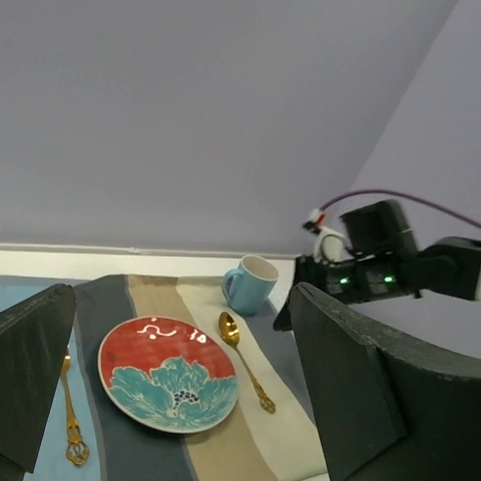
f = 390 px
For my lab report, what is the width of the plate? Use cm. Approximately 21.5 centimetres.
What width must the gripper clear to close on the light blue mug? Use cm. I'd put it at 9.2 centimetres.
